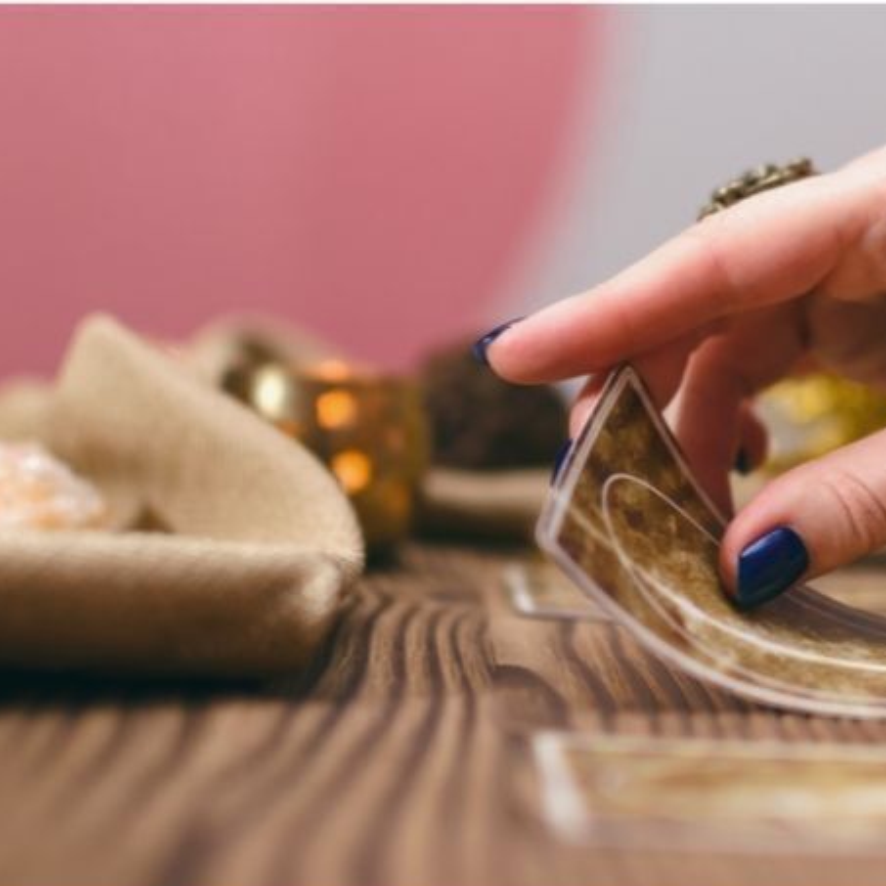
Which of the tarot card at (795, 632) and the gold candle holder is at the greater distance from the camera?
the gold candle holder
